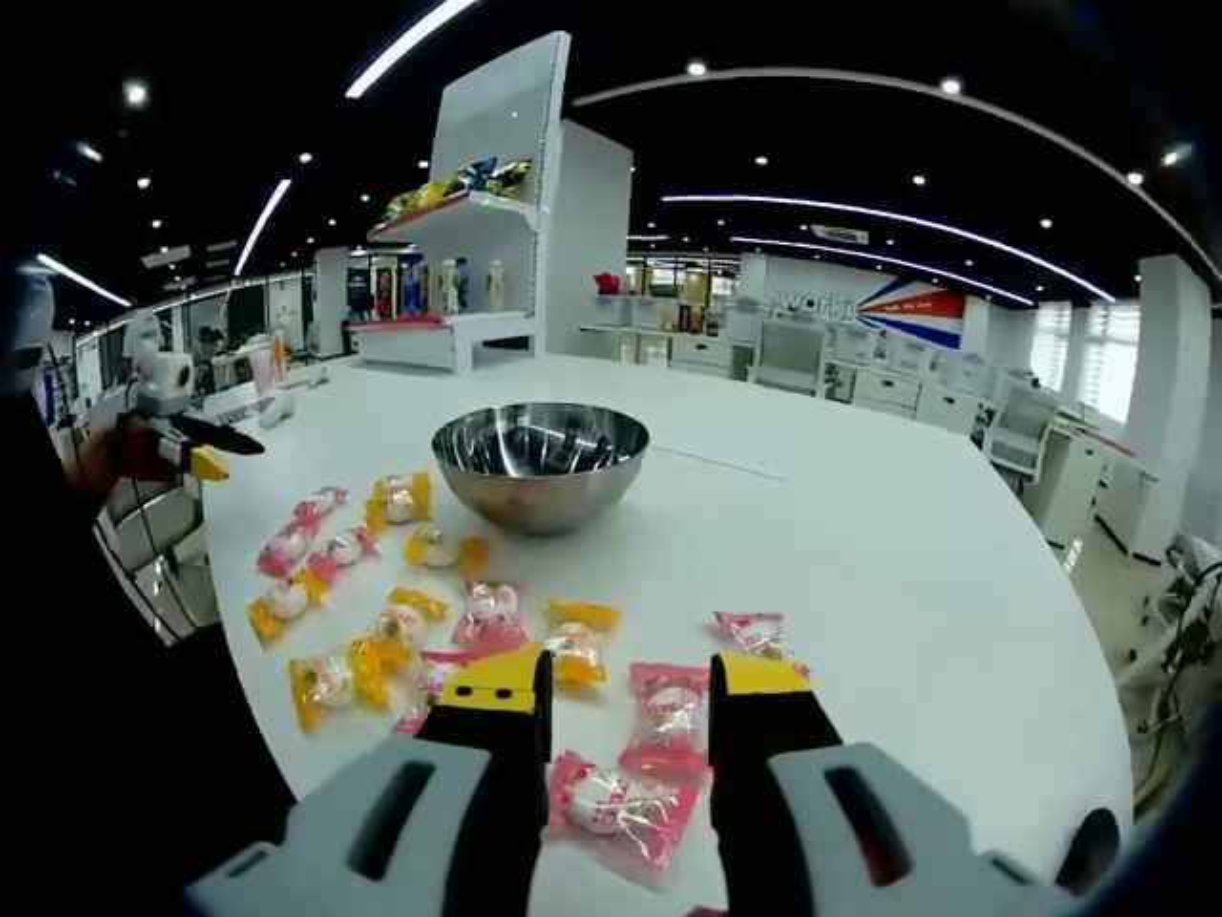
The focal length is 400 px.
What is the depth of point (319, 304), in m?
5.33
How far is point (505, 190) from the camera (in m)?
1.05
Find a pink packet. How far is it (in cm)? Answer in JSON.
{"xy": [669, 744], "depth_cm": 16.8}
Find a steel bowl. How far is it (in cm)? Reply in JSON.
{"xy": [527, 447], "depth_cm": 41.3}
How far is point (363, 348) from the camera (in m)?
1.32
